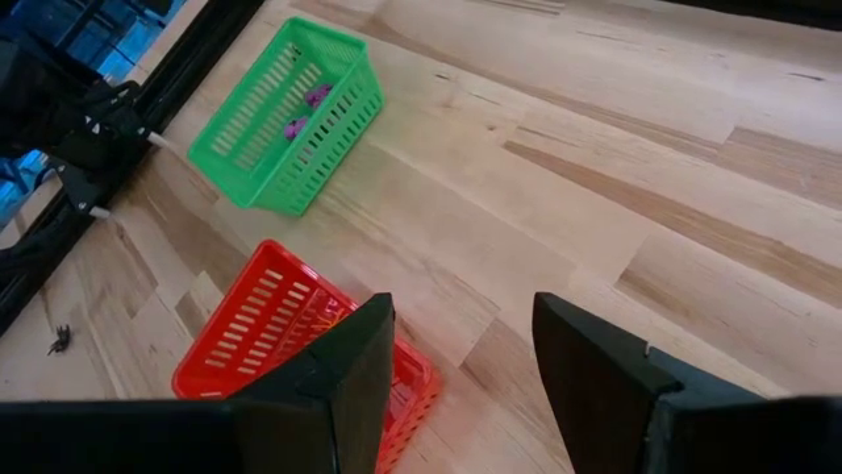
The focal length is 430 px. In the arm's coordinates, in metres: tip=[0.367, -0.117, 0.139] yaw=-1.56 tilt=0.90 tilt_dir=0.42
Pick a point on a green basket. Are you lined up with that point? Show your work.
Green basket: pixel (311, 48)
Going straight down, the gripper lands at: (572, 376)
Gap right in the picture ≈ -0.177 m
Gap up in the picture ≈ 0.284 m
Picture right, in the arm's axes = (cos(yaw), sin(yaw)) = (cos(-1.56), sin(-1.56)) = (0.011, -1.000)
Picture up, in the arm's axes = (-sin(yaw), cos(yaw)) = (1.000, 0.011)
Move = gap right × picture right + gap up × picture up = -0.177 × (0.011, -1.000) + 0.284 × (1.000, 0.011) = (0.282, 0.180) m
New position = tip + move = (0.367, -0.117) + (0.282, 0.180) = (0.649, 0.063) m
Length of the move = √(0.282² + 0.180²) = 0.335 m
Lined up (within 0.02 m)? 0.335 ≥ 0.02, so no
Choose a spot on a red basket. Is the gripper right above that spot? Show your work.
Red basket: pixel (282, 307)
Going straight down, the gripper lands at: (572, 376)
Gap right in the picture ≈ -0.188 m
Gap up in the picture ≈ 0.054 m
Picture right, in the arm's axes = (cos(yaw), sin(yaw)) = (cos(-1.56), sin(-1.56)) = (0.011, -1.000)
Picture up, in the arm's axes = (-sin(yaw), cos(yaw)) = (1.000, 0.011)
Move = gap right × picture right + gap up × picture up = -0.188 × (0.011, -1.000) + 0.054 × (1.000, 0.011) = (0.052, 0.189) m
New position = tip + move = (0.367, -0.117) + (0.052, 0.189) = (0.419, 0.072) m
Length of the move = √(0.052² + 0.189²) = 0.196 m
Lined up (within 0.02 m)? 0.196 ≥ 0.02, so no
